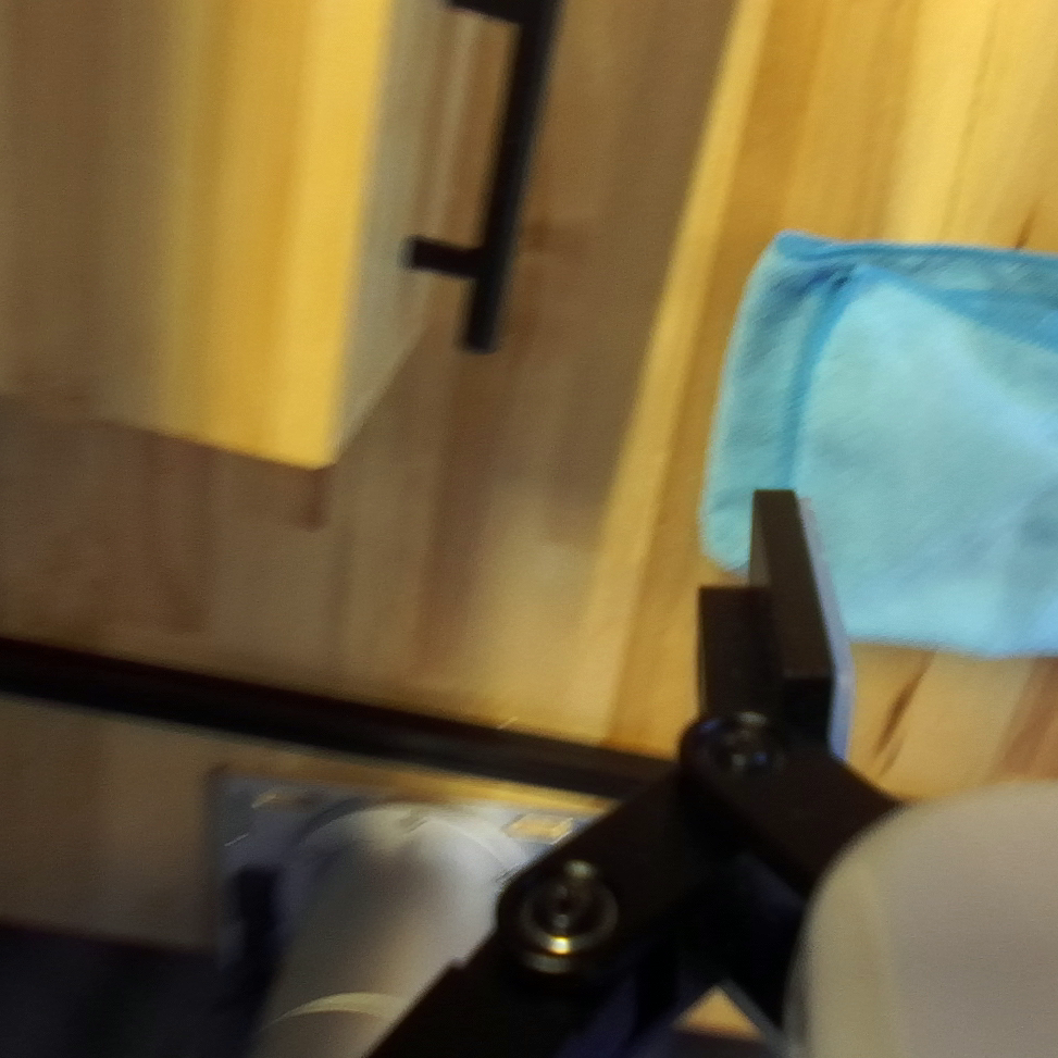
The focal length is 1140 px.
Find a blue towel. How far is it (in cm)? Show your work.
Location: (1031, 422)
Opposite edges: (996, 656), (1048, 255)
Size in the image = √((1048 - 996)² + (656 - 255)²) = 404 px
True size ≈ 15.4 cm
Distance from the camera = focal length × true size / size in the image = 1140 × 15.4 / 404 = 43.5 cm
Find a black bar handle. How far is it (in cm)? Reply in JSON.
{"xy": [481, 262], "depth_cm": 35.4}
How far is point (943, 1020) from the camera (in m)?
0.064
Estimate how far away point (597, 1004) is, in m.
0.092
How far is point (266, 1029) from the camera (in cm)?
45.1
